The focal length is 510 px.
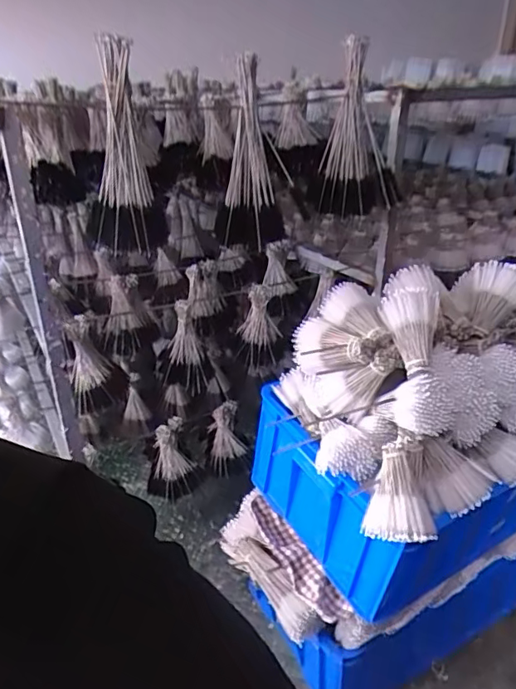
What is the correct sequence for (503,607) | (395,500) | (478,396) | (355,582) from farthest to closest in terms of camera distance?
(503,607) > (355,582) > (478,396) > (395,500)

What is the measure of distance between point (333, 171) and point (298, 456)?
58.8 cm

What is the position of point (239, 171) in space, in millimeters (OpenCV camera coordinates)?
(-36, -332, 985)

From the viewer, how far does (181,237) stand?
1890 mm

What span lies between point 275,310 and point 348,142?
1.959 feet

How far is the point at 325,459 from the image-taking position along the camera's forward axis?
82.9cm

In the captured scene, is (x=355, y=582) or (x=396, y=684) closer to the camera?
(x=355, y=582)

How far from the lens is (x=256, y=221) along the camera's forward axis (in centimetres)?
99.6

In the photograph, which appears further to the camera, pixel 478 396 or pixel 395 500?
pixel 478 396

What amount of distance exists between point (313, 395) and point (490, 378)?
0.980 ft

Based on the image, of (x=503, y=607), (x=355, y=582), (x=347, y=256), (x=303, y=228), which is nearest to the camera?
(x=355, y=582)

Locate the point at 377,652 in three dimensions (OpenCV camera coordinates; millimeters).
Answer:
(243, 628, 1050)

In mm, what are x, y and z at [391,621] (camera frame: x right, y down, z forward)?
(237, 493, 916)

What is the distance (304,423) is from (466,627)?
0.702 meters

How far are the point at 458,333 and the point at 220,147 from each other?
2.047 ft

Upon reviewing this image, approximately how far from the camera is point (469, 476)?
31.66 inches

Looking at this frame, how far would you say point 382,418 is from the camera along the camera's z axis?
85.3cm

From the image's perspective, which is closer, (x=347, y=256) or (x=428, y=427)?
(x=428, y=427)

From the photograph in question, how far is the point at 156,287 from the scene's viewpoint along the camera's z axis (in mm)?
1649

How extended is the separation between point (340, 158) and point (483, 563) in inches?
34.64

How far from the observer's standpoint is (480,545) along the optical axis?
3.326 feet

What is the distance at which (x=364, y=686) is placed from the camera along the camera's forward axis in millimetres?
1038

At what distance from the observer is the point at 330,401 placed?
2.971 ft
